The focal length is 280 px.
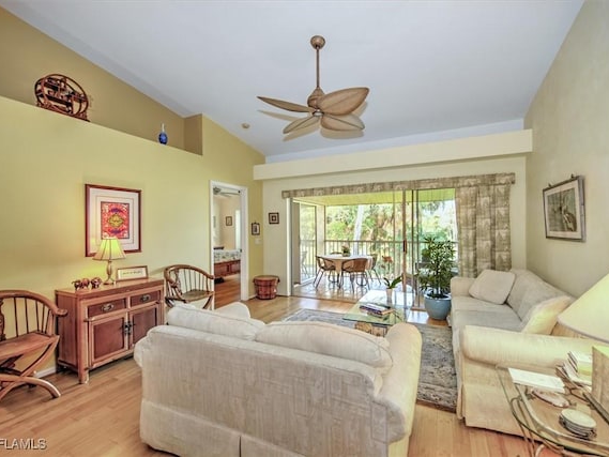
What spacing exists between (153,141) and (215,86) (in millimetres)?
1127

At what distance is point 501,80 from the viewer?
10.2 feet

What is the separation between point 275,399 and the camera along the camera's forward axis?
1.36 m

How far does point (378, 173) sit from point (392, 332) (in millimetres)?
3501

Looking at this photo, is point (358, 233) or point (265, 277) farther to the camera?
point (358, 233)

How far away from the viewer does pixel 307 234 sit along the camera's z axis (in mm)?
7334

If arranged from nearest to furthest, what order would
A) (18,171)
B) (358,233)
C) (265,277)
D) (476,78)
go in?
(18,171)
(476,78)
(265,277)
(358,233)

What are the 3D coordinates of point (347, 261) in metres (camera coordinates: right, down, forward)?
(0.89, 0.68, 5.74)

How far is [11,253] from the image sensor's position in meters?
2.55

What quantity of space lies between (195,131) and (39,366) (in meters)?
3.50

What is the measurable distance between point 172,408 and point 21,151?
2652 mm

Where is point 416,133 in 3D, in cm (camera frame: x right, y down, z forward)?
(181, -152, 443)

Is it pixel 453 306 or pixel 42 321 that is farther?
pixel 453 306

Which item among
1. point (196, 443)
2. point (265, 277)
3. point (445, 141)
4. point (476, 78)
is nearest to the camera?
point (196, 443)

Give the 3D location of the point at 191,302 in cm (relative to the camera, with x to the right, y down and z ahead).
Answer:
(-156, 102, 395)

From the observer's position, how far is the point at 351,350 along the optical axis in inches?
50.8

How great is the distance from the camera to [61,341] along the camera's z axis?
108 inches

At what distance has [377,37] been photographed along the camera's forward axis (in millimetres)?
2690

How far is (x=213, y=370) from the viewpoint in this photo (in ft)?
5.01

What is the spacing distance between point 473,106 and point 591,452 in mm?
3732

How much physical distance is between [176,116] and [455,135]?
4.39 m

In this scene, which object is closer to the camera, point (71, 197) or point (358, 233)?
point (71, 197)

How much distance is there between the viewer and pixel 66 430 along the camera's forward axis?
6.57ft
